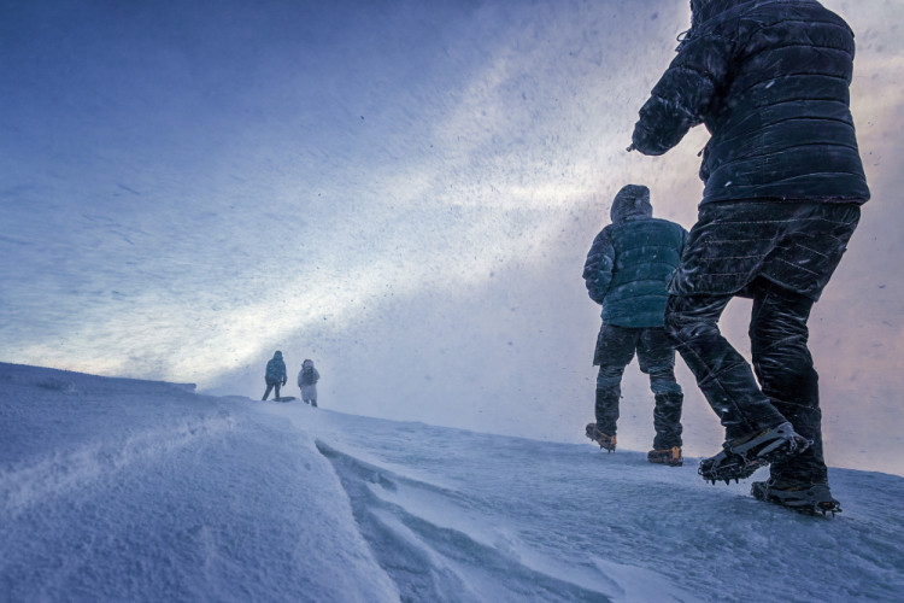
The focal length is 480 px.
Query: distance from camera to the dark snow pants at (779, 315) in m? Roughly is fine. Format: JSON
Result: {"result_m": 1.5}
Query: Depth check: which is nearer the camera, pixel (640, 273) or the mountaineering boot at (752, 454)? Format: JSON
Result: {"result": "mountaineering boot at (752, 454)"}
Query: Find the depth of the distant hiker in dark clothing at (637, 317). I need it in m. Roughly is fine. Format: JSON
Result: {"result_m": 2.9}
